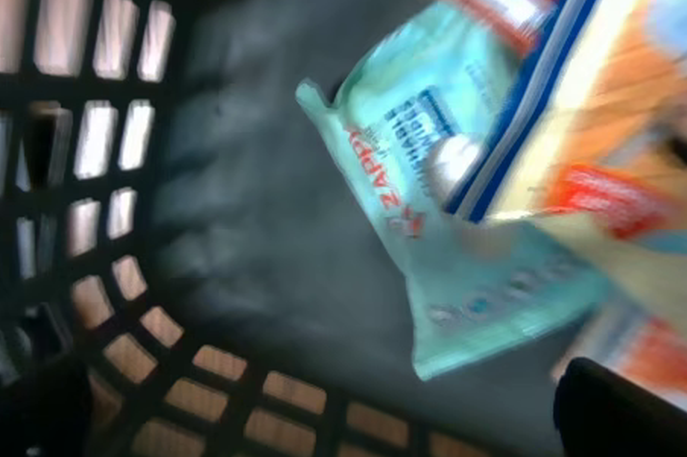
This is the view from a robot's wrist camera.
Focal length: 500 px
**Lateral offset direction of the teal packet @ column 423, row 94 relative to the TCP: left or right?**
Going by the photo, right.

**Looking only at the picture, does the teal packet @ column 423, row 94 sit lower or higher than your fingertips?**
The teal packet @ column 423, row 94 is higher in the picture.

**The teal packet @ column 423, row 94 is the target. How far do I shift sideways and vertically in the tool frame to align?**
You'd move 36 mm right and 34 mm up.

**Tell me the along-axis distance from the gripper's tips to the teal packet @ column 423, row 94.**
Approximately 98 mm.

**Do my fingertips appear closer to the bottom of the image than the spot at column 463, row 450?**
No.

